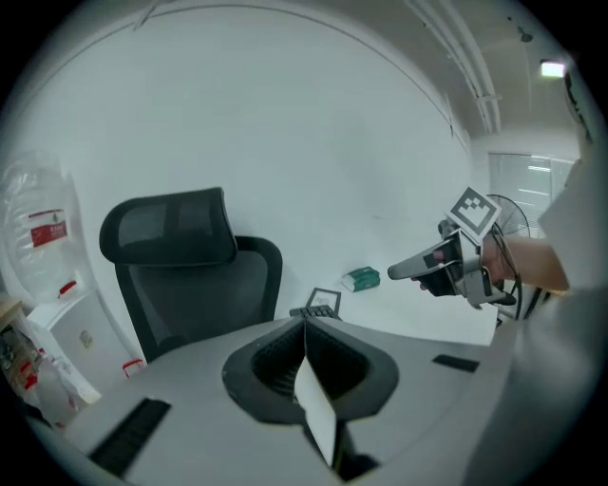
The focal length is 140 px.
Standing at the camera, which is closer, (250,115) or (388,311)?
(250,115)

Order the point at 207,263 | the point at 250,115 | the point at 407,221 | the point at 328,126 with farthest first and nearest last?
the point at 407,221 → the point at 328,126 → the point at 250,115 → the point at 207,263

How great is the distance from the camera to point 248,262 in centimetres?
36.1

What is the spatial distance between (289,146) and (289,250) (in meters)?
0.37

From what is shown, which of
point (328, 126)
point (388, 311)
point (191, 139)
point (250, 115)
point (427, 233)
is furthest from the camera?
point (427, 233)

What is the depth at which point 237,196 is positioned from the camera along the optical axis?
425 mm

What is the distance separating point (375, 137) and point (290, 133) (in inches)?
16.57

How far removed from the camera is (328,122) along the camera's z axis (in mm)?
457

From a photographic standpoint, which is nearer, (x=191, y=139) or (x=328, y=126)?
(x=191, y=139)

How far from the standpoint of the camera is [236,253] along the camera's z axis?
26.3cm

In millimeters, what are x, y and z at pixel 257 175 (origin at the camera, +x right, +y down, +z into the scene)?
(-149, -224, 430)

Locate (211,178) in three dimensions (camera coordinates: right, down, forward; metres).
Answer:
(-0.288, -0.203, 0.381)

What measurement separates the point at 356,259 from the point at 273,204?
0.46 m

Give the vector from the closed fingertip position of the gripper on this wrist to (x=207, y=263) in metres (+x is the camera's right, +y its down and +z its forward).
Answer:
(-0.203, -0.013, 0.149)

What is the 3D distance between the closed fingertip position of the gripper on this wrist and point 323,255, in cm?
49.5

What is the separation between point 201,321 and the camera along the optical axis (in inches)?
12.72

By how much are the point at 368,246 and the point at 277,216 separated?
0.46 m

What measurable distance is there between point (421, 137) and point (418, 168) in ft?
0.79

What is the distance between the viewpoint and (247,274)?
1.184 feet

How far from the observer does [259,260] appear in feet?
1.21

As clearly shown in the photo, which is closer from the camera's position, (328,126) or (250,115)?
(250,115)

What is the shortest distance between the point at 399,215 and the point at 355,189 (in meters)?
0.35

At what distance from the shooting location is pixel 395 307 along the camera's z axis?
55.6cm

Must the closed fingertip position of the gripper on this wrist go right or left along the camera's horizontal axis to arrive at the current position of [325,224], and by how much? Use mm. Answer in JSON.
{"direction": "right", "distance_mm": 79}

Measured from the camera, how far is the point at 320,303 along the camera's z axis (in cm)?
49.7

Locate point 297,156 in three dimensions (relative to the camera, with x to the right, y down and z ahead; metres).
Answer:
(-0.020, -0.308, 0.458)

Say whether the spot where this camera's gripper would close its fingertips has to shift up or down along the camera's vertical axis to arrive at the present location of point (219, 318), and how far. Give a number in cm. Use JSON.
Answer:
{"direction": "down", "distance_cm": 15.6}
